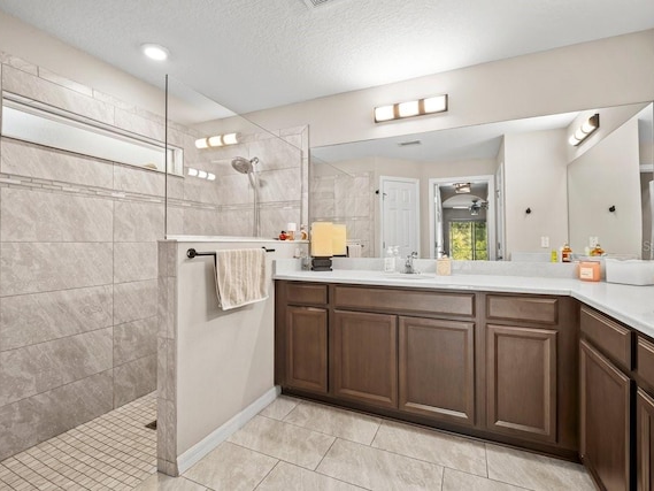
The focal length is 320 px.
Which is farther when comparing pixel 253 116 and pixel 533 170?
pixel 253 116

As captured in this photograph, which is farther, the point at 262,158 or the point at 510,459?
the point at 262,158

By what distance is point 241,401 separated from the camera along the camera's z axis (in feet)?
6.64

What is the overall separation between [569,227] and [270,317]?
7.06ft

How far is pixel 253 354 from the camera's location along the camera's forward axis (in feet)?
7.03

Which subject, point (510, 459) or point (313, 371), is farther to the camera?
point (313, 371)

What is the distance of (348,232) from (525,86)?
166 centimetres

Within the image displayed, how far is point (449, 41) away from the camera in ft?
6.80

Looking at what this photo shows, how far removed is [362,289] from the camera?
205cm

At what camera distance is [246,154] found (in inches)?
92.9

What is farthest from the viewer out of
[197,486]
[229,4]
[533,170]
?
[533,170]

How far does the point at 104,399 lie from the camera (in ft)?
7.44

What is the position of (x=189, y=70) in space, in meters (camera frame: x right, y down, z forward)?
(-1.08, -1.37, 2.51)

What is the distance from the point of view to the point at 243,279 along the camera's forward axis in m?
1.95

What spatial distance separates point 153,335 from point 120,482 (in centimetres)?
124

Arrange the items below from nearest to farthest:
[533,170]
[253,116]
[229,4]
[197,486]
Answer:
1. [197,486]
2. [229,4]
3. [533,170]
4. [253,116]

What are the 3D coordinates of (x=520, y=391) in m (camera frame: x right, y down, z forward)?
(1.02, 0.77, 1.65)

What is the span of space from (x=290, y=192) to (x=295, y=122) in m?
0.70

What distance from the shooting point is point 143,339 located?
2.56m

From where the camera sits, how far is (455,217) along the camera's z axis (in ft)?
7.78

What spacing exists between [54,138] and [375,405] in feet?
8.85

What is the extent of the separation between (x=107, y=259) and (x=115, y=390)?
96 cm

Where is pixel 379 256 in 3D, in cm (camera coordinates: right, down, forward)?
(44, 10, 262)
